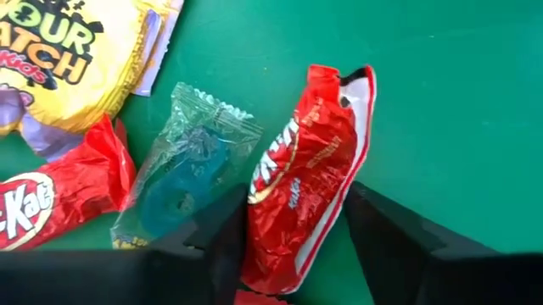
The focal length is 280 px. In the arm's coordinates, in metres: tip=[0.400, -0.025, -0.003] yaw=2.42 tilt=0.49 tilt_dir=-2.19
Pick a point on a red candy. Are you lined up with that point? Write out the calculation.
Red candy: at (76, 189)
Going straight down, the gripper lands at: (296, 198)
Offset right in the image ≈ -0.076 m
Offset up in the image ≈ 0.003 m
Image right, in the arm's axes = (cos(yaw), sin(yaw)) = (cos(2.42), sin(2.42)) = (-0.751, 0.661)
Image up, in the arm's axes = (-sin(yaw), cos(yaw)) = (-0.661, -0.751)
Move = offset right × image right + offset up × image up = -0.076 × (-0.751, 0.661) + 0.003 × (-0.661, -0.751) = (0.055, -0.052) m
Target = tip + move = (0.400, -0.025) + (0.055, -0.052) = (0.455, -0.077) m
Length of the move = √(0.055² + (-0.052)²) = 0.076 m
Lined up (within 0.02 m)? 0.076 ≥ 0.02, so no
